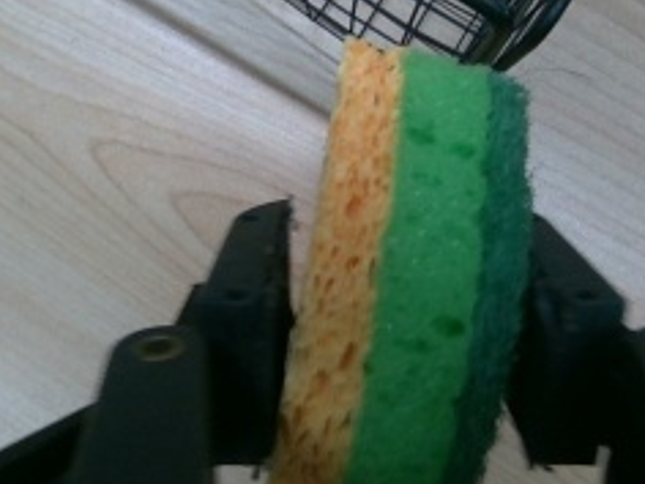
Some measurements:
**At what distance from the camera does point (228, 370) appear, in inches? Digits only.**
2.9

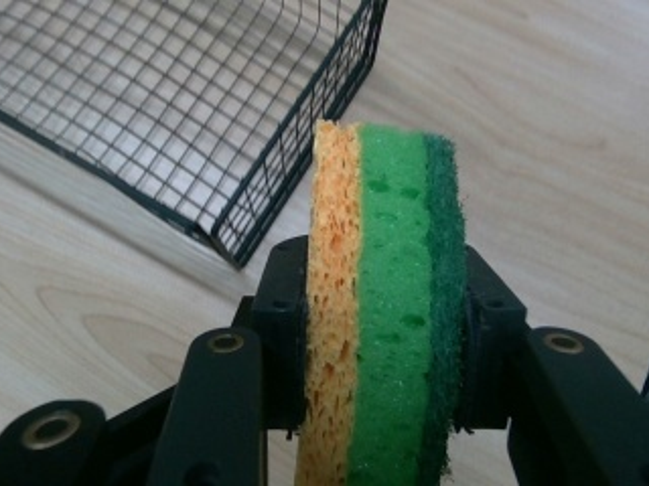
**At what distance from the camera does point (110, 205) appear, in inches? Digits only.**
9.3

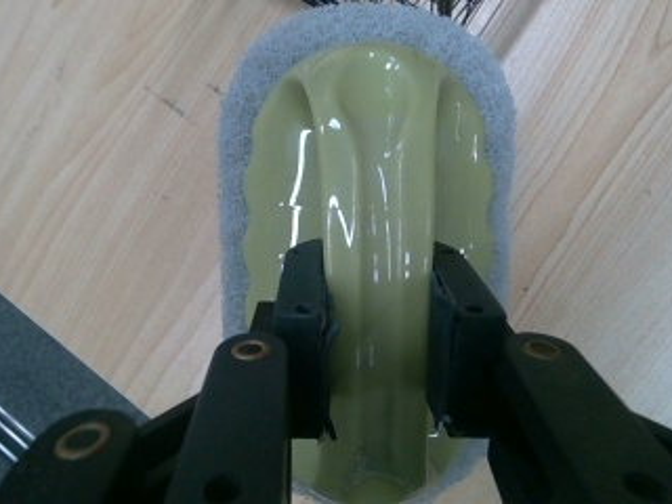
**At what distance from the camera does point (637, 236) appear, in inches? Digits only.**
7.7

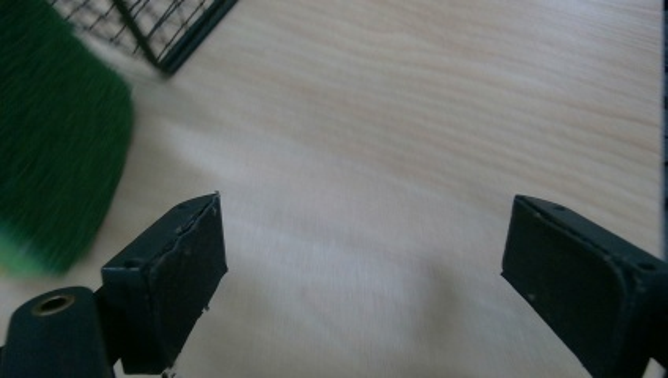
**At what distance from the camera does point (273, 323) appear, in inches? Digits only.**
4.5

